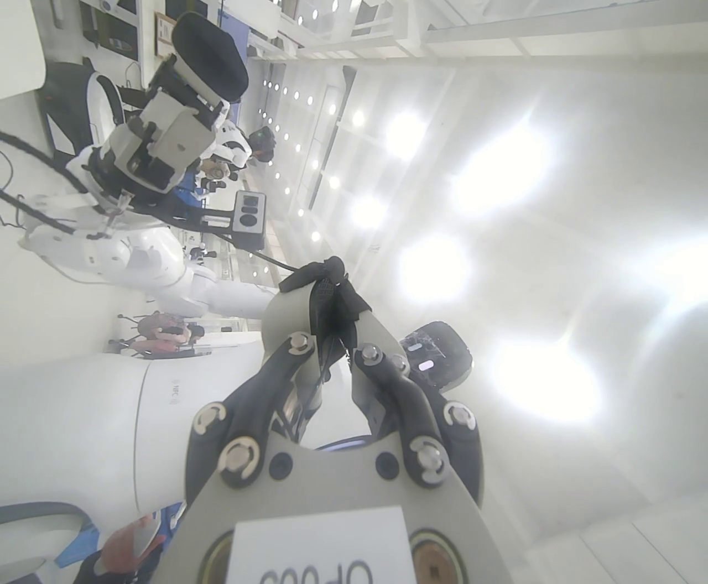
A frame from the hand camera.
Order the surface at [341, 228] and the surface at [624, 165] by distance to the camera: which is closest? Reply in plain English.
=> the surface at [624, 165]
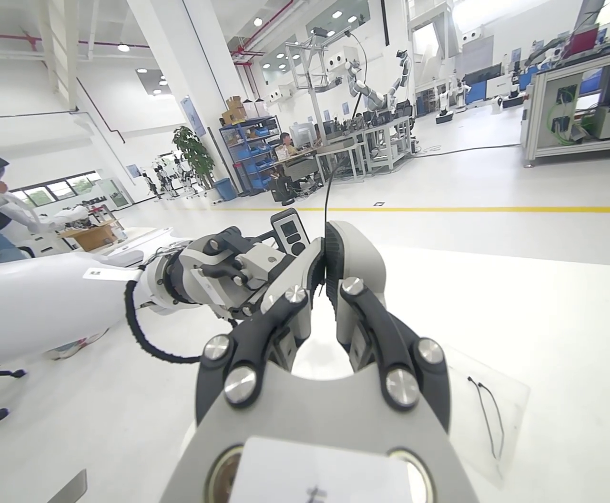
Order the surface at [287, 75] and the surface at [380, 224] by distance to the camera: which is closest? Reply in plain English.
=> the surface at [380, 224]
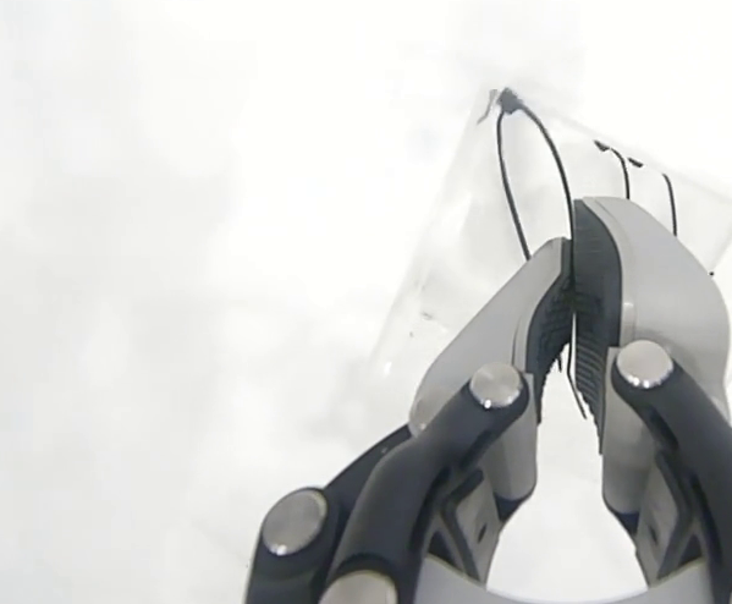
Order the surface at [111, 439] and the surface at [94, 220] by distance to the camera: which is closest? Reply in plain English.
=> the surface at [94, 220]
